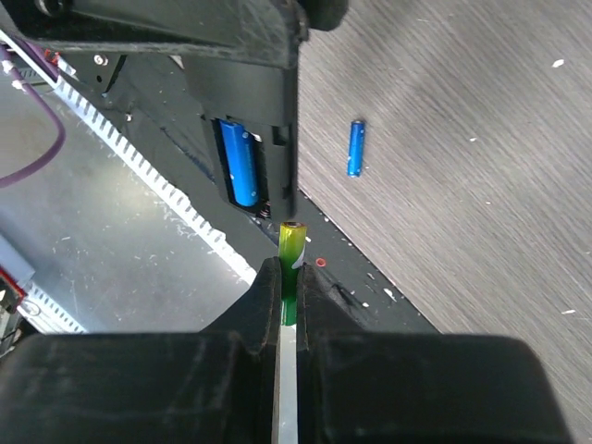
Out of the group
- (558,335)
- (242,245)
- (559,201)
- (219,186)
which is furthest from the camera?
(242,245)

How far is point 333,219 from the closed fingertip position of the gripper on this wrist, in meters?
0.175

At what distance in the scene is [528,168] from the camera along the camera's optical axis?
0.803ft

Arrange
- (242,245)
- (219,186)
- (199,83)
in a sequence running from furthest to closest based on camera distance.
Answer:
1. (242,245)
2. (219,186)
3. (199,83)

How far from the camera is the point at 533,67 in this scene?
0.219 m

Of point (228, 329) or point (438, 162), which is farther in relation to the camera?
point (438, 162)

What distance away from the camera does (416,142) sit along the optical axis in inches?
10.41

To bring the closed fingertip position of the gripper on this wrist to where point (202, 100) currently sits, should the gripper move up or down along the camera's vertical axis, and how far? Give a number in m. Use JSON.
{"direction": "up", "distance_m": 0.059}

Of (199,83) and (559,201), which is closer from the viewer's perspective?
(199,83)

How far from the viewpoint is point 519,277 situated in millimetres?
281

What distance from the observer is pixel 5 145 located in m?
0.439

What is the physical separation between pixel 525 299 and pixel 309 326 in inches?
10.97

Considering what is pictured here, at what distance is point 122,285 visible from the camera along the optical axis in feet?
1.569

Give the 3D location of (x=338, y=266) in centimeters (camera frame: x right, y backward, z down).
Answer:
(3.8, -34.0, 4.2)

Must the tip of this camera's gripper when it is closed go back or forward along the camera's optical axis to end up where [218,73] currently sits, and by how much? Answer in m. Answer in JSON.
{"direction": "back", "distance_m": 0.042}

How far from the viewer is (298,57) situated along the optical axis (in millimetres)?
84

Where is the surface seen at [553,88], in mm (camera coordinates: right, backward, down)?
(157, -220, -82)

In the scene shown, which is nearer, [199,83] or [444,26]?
[199,83]

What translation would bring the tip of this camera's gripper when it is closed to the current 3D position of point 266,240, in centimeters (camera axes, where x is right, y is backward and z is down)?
(-2.7, -20.5, 0.0)

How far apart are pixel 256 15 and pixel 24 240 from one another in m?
0.589

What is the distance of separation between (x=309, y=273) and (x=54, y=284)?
0.566m

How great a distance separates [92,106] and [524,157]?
383mm

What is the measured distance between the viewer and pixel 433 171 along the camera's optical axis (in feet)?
0.883

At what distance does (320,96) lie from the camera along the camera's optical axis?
0.275 meters

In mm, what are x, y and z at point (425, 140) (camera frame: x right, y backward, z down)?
(92, -261, -59)

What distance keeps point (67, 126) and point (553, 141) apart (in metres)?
0.444

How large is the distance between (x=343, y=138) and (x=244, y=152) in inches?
6.44
